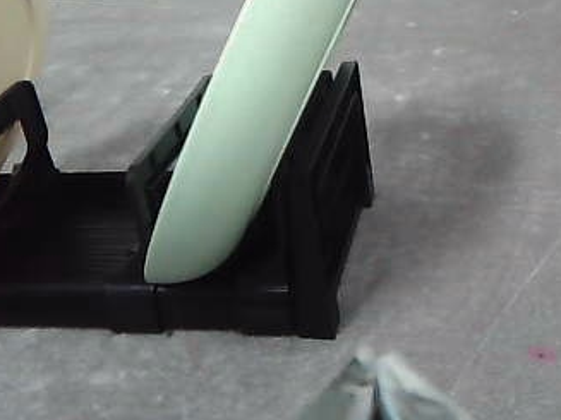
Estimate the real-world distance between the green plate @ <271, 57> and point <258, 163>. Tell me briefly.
Around 4 centimeters, point to point.

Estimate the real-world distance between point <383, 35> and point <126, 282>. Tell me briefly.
Around 36 centimeters, point to point.

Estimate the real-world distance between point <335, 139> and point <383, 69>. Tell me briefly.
Around 25 centimeters, point to point.

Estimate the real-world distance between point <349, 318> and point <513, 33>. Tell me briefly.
Around 34 centimeters, point to point.

